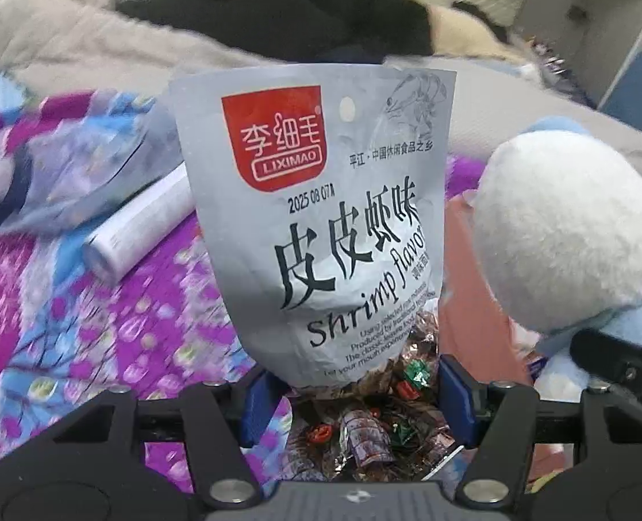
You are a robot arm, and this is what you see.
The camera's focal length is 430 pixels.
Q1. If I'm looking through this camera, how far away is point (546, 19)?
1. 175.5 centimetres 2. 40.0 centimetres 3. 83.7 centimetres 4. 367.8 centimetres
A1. 1

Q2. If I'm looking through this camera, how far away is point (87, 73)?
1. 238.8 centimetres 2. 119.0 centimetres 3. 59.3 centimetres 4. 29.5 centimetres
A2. 3

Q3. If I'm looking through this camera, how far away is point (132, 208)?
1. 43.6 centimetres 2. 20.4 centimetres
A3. 1

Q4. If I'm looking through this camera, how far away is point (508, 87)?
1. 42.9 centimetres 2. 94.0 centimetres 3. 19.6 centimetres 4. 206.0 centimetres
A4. 2

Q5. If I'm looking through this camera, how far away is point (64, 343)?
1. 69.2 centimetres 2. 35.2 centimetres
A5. 2

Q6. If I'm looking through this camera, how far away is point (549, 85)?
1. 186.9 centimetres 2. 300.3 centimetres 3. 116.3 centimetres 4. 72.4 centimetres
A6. 3

